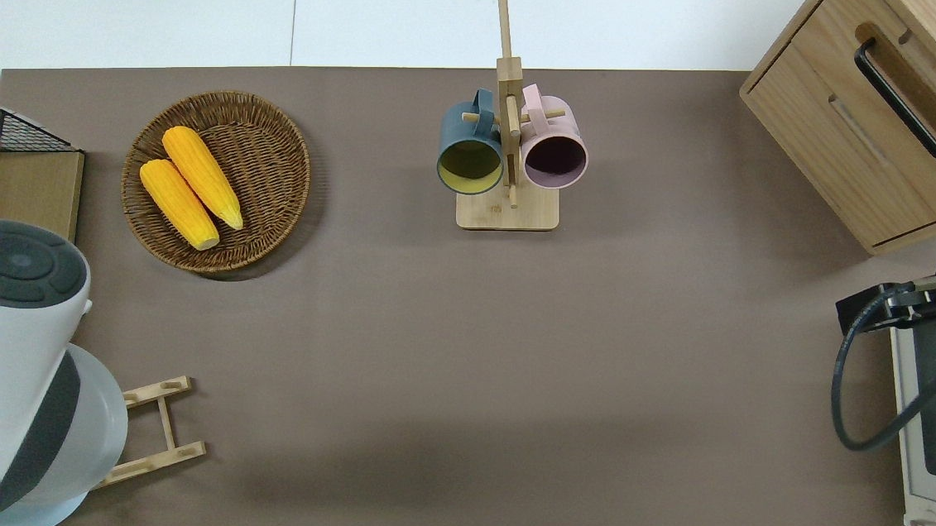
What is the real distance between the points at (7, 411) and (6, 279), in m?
0.076
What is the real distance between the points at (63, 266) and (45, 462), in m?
0.120
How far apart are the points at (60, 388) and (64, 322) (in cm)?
4.3
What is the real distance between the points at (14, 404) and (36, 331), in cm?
4.3
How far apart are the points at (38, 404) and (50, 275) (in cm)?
7.8
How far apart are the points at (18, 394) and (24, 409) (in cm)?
1.0
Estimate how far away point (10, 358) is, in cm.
33.2
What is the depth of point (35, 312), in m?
0.338
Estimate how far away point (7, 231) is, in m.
0.349
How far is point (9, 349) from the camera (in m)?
0.331
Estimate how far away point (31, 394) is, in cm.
34.4
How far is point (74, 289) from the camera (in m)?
0.359
